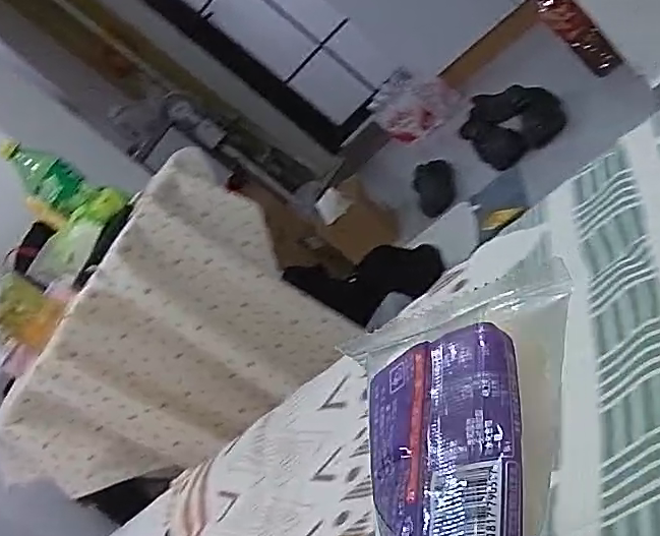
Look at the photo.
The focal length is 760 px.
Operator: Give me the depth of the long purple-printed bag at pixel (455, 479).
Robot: 5.0 inches or so.
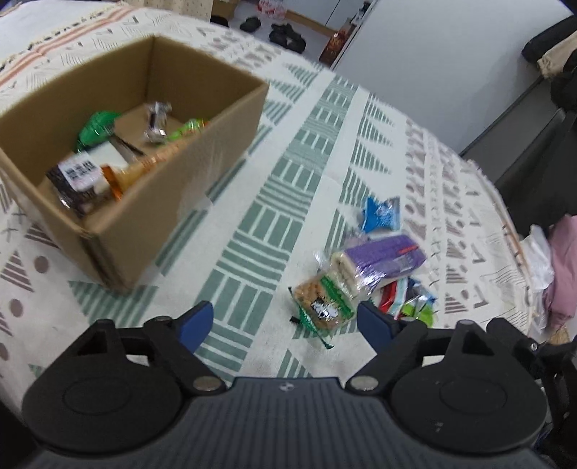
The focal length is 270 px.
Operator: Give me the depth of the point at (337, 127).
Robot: 15.1 inches or so.
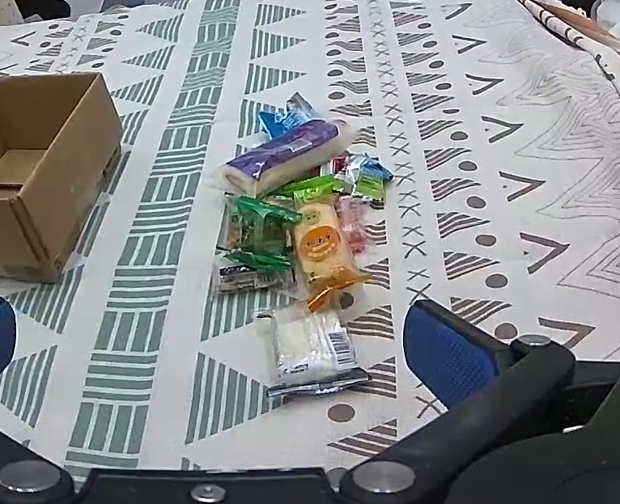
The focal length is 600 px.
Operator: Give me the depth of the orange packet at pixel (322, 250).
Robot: 17.3 inches or so.
